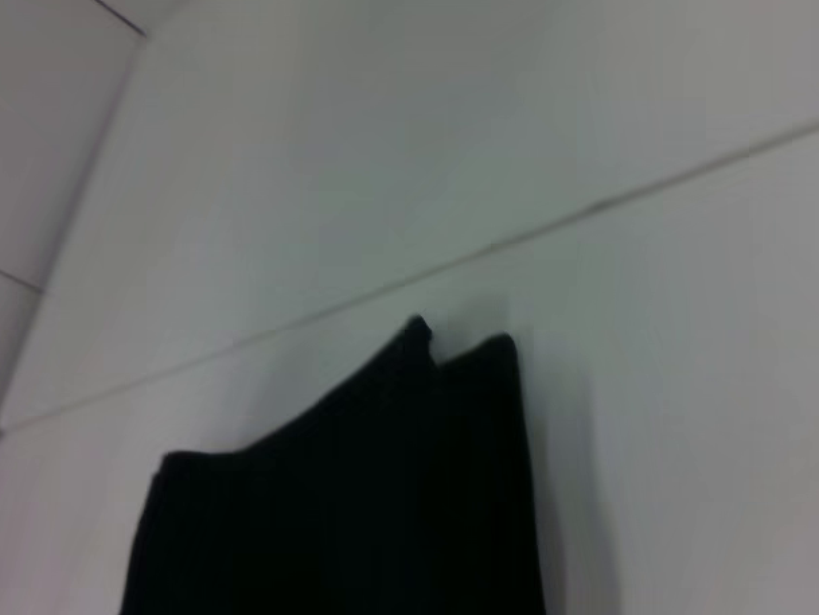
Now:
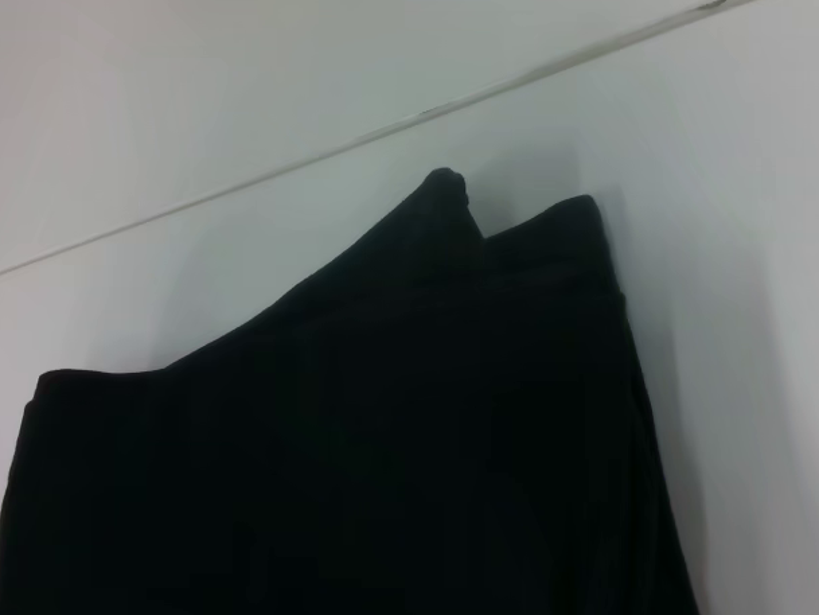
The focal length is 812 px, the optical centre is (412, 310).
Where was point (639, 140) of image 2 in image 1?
[540, 298]
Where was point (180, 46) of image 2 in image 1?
[274, 216]
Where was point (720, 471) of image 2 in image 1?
[561, 520]
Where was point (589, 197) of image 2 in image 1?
[507, 336]
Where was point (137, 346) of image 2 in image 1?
[234, 436]
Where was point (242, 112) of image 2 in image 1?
[310, 267]
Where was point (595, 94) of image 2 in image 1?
[518, 265]
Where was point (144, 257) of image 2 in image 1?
[242, 372]
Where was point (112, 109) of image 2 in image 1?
[228, 262]
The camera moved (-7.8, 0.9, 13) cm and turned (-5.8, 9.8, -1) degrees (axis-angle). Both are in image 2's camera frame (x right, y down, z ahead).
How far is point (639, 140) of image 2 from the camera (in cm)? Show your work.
Match in image 1: (540, 298)
Lens distortion: small
With the camera's turn undone = (540, 298) rotated by (5.8, -9.8, 1) degrees = (401, 217)
Parallax in x = 401 − 639 = -238 px
Pixels from centre = 401 − 412 = -11 px
Depth = (focal length × move right − pixels from centre × move ahead) ÷ parallax = (812 × (-7.8) − (-11) × 13) ÷ (-238) = (-6333.6 − (-143)) ÷ (-238) = -6190.6 ÷ (-238) = 26.0 cm
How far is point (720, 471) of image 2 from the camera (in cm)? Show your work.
Match in image 1: (561, 520)
Lens distortion: small
With the camera's turn undone = (561, 520) rotated by (5.8, -9.8, 1) degrees = (416, 433)
Parallax in x = 416 − 720 = -304 px
Pixels from centre = 416 − 412 = 4 px
Depth = (focal length × move right − pixels from centre × move ahead) ÷ parallax = (812 × (-7.8) − 4 × 13) ÷ (-304) = (-6333.6 − 52) ÷ (-304) = -6385.6 ÷ (-304) = 21.0 cm
